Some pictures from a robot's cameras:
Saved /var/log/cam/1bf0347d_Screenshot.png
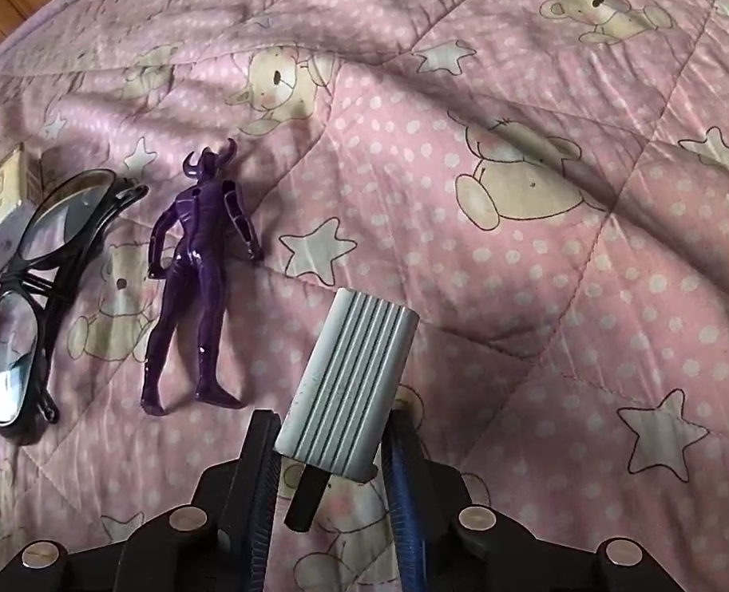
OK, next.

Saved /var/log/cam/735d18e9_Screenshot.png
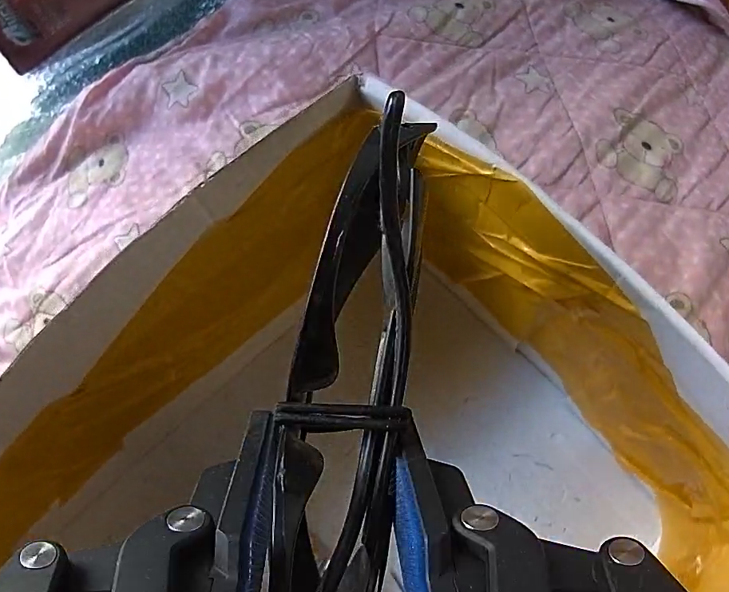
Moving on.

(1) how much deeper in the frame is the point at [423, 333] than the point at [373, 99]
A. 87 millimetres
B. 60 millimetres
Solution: A.
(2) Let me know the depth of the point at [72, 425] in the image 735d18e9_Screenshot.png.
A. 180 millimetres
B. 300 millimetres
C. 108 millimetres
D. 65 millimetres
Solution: A.
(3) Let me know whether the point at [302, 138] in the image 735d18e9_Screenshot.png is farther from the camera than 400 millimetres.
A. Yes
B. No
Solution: B.
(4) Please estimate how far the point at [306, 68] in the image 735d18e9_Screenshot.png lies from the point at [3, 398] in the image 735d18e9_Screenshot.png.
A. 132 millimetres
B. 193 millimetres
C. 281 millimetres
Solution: C.
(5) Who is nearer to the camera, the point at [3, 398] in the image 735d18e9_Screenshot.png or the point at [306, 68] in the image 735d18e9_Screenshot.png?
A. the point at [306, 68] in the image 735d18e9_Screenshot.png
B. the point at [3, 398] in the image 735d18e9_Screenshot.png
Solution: B.
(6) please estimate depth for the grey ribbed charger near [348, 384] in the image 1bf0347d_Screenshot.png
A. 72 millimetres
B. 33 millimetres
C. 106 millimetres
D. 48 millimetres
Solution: C.
